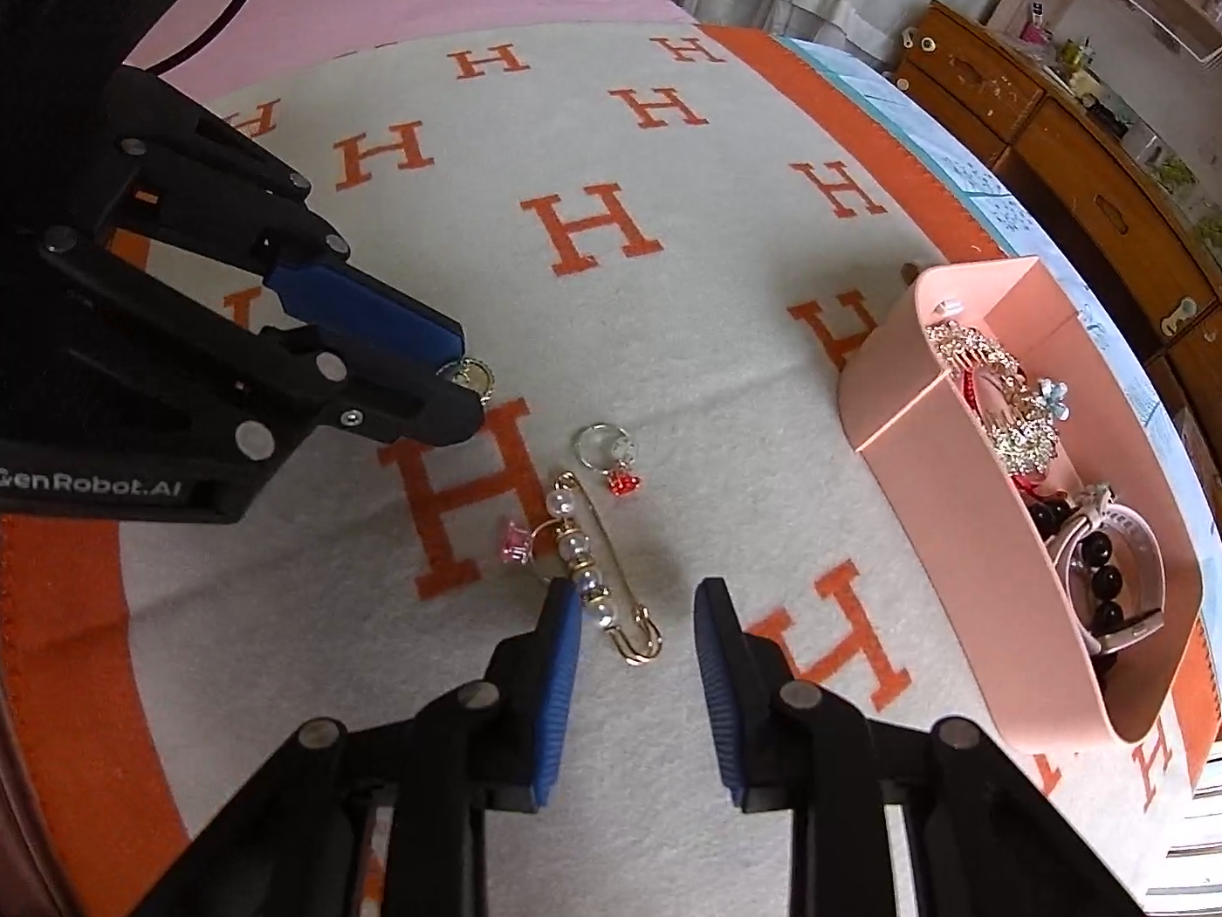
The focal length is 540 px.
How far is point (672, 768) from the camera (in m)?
0.12
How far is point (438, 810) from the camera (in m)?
0.05
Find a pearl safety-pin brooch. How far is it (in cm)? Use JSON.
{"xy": [564, 497], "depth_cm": 14.2}
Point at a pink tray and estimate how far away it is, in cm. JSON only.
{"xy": [962, 513], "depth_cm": 13.5}
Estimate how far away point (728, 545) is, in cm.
14.6
